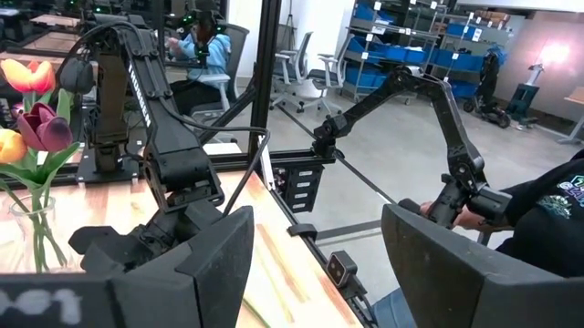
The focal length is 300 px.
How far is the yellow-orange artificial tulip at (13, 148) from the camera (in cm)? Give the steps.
Physical span ≈ 2.7 cm
Endpoints: (13, 131), (13, 161)
Apparent span = 161 - 131 = 30 px
Distance = focal length · physical span / apparent span = 300 · 2.7 / 30 = 27.0 cm
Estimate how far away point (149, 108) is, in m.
0.361
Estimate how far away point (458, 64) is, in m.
5.497
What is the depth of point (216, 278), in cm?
6.8
